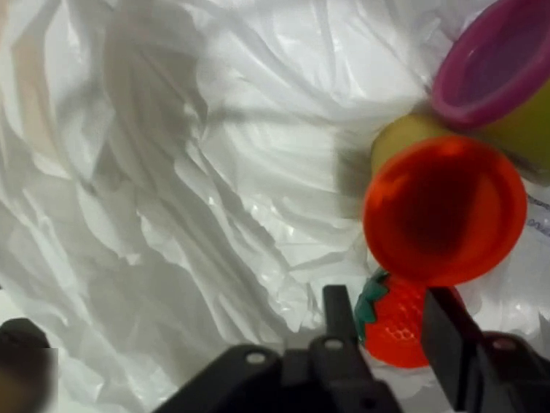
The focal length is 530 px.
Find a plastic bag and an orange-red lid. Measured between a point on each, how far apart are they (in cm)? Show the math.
Plastic bag: pixel (174, 107), depth ≈ 19.8 cm
Orange-red lid: pixel (446, 193), depth ≈ 16.7 cm
Difference across the image ≈ 9.8 cm
Depth difference = 19.8 - 16.7 = 3.1 cm
Straight-line distance = sqrt(difference across the image^2 + depth difference^2) = sqrt(9.8^2 + 3.1^2) = 10.3 cm
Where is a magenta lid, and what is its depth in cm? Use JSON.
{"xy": [508, 54], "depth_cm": 16.6}
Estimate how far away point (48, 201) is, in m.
0.163
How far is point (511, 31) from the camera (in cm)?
17.0
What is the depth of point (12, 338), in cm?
25.7
